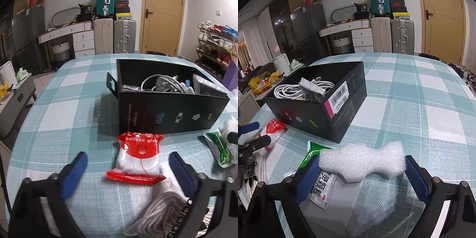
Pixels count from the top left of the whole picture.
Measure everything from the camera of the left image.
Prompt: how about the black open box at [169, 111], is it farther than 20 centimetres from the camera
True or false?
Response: False.

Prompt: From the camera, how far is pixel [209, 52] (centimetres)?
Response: 99.5

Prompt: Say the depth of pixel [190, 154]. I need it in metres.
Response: 0.132

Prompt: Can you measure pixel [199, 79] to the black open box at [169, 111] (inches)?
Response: 2.9

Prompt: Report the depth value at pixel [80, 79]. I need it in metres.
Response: 0.289

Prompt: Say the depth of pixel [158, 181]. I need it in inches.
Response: 4.1

